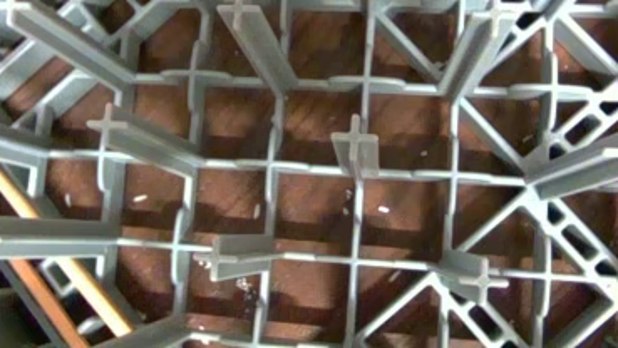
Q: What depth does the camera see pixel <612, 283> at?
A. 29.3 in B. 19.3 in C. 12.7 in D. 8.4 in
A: D
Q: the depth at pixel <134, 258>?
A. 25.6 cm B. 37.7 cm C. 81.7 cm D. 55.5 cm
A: A
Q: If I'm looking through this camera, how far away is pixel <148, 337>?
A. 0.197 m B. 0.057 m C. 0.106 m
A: A
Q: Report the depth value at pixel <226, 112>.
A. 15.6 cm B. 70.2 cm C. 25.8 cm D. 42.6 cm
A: C
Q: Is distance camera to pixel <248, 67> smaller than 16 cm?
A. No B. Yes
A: A
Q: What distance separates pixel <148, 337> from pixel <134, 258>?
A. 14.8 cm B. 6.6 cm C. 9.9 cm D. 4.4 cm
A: B
